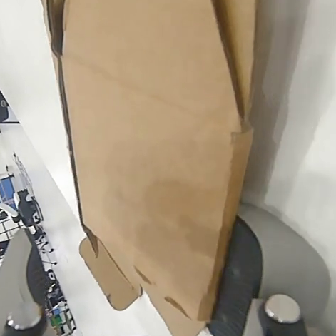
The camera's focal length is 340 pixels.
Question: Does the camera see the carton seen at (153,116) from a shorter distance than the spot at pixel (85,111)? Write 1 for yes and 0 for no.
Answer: 1

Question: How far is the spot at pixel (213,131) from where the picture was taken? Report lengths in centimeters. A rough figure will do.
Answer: 9 cm

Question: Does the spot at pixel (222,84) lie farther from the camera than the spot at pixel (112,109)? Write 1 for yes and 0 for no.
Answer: 0

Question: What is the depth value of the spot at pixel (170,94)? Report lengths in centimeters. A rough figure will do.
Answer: 9 cm

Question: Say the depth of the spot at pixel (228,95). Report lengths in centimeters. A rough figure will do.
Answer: 8 cm

